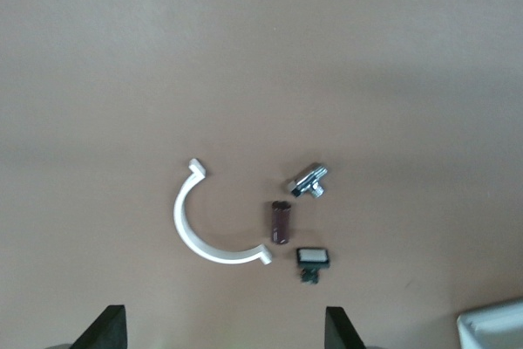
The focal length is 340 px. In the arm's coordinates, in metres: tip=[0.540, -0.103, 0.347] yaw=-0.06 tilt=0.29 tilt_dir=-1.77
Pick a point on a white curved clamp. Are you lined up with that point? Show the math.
White curved clamp: pixel (191, 235)
Where the gripper would land: (248, 152)
Offset right in the picture ≈ -0.092 m
Offset up in the picture ≈ -0.132 m
Picture right, in the arm's axes = (cos(yaw), sin(yaw)) = (cos(-0.06), sin(-0.06)) = (0.998, -0.060)
Picture up, in the arm's axes = (-sin(yaw), cos(yaw)) = (0.060, 0.998)
Move = offset right × picture right + offset up × picture up = -0.092 × (0.998, -0.060) + (-0.132) × (0.060, 0.998) = (-0.100, -0.126) m
New position = tip + move = (0.540, -0.103) + (-0.100, -0.126) = (0.440, -0.229) m
Length of the move = √((-0.100)² + (-0.126)²) = 0.161 m
Lined up (within 0.02 m)? 0.161 ≥ 0.02, so no
